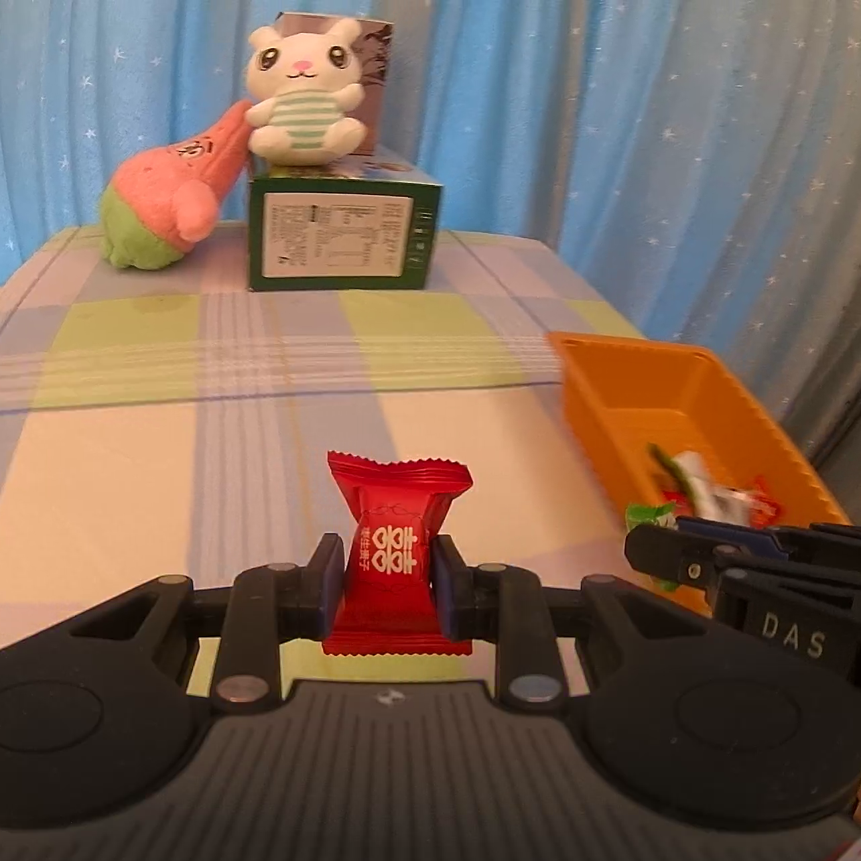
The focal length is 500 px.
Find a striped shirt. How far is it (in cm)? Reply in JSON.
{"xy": [303, 113], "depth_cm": 43.5}
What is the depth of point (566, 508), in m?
0.353
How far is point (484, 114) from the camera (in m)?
0.749
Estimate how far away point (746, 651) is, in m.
0.058
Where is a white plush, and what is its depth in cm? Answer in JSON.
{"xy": [303, 77], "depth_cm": 42.0}
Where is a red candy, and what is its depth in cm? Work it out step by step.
Pixel: (401, 503)
Edge pixels: (396, 652), (400, 462)
Size in the image = sqrt((400 - 396)^2 + (652 - 462)^2) = 190 px
True size: about 5.8 cm
Distance from the camera = focal length * true size / size in the image = 500 * 5.8 / 190 = 15.3 cm
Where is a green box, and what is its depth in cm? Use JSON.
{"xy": [352, 222], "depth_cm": 49.7}
